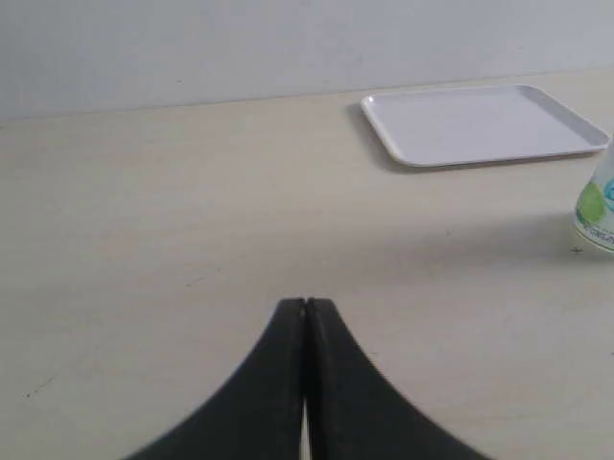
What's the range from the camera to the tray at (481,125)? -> 593 mm
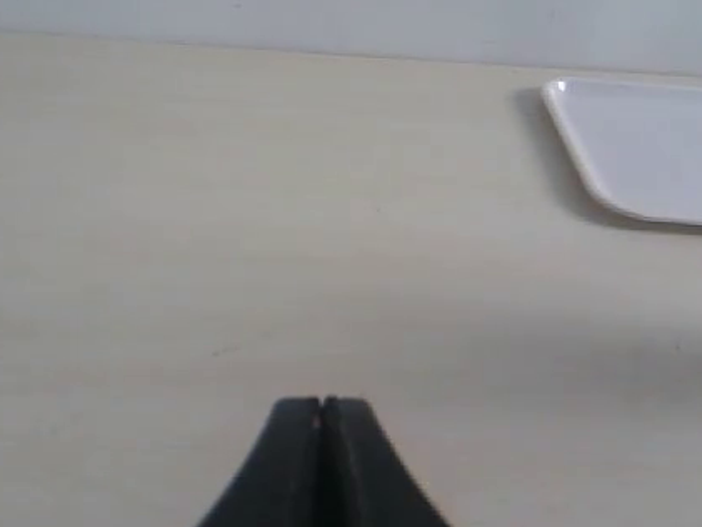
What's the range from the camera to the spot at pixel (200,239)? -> 449 mm
